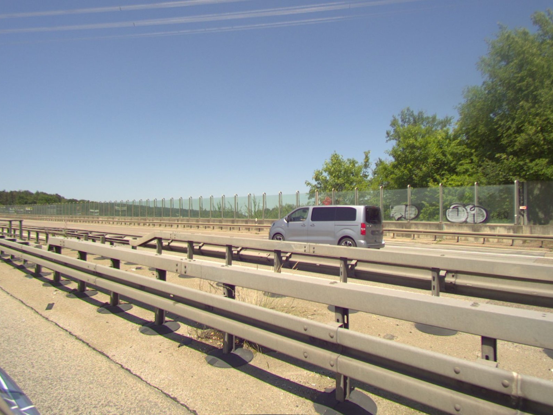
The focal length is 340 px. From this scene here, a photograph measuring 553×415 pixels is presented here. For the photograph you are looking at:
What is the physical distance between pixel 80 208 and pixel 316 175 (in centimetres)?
5052

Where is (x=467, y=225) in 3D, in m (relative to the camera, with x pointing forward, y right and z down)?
(10.64, 5.85, 0.53)

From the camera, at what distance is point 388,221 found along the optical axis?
1160 cm

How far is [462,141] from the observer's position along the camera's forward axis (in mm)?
24768

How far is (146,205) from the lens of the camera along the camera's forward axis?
154ft

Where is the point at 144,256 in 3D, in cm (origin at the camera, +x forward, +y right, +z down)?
(1181, -454, 162)

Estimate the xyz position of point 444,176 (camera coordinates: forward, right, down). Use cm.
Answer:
(2592, 1256, -224)

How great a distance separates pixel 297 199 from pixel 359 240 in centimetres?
1807

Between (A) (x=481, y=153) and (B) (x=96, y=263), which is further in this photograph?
(A) (x=481, y=153)

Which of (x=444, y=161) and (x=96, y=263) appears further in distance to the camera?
(x=444, y=161)

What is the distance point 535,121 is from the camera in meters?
19.9

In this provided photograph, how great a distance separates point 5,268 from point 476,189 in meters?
22.9

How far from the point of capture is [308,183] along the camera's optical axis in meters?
32.8

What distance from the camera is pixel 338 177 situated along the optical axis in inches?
1261

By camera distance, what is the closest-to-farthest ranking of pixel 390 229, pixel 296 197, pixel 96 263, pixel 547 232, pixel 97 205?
pixel 96 263 < pixel 390 229 < pixel 547 232 < pixel 296 197 < pixel 97 205

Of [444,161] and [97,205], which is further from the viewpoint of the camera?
[97,205]

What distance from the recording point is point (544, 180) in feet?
67.7

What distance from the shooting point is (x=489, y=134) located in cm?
2520

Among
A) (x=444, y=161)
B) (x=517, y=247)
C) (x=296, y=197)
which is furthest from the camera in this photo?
(x=296, y=197)

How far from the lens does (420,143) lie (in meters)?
25.8

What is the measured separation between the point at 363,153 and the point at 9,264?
29482mm

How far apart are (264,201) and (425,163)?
1433 centimetres

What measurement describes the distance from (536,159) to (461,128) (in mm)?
6662
